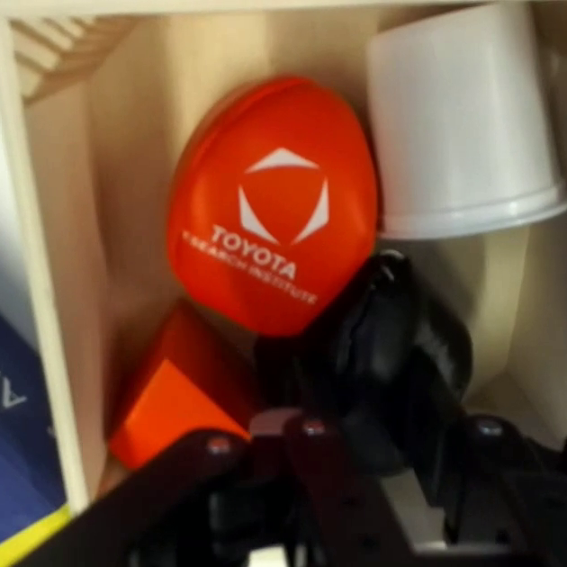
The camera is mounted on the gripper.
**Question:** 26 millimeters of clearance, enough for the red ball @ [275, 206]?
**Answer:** No.

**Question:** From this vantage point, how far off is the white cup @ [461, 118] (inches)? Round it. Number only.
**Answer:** 6

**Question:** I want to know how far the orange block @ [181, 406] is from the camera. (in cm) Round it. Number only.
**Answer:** 16

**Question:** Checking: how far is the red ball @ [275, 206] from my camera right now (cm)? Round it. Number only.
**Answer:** 16

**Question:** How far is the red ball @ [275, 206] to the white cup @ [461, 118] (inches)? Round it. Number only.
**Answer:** 2

